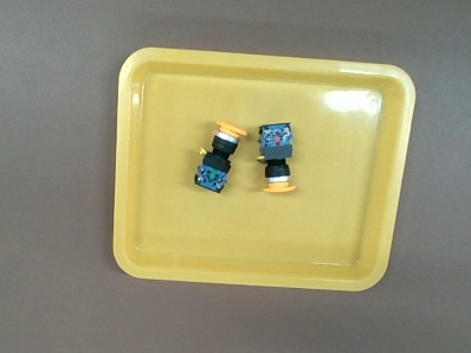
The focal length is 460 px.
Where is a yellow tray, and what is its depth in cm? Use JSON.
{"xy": [168, 212], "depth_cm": 56.7}
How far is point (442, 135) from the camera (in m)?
0.544
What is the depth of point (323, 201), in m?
0.563
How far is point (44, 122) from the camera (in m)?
0.543
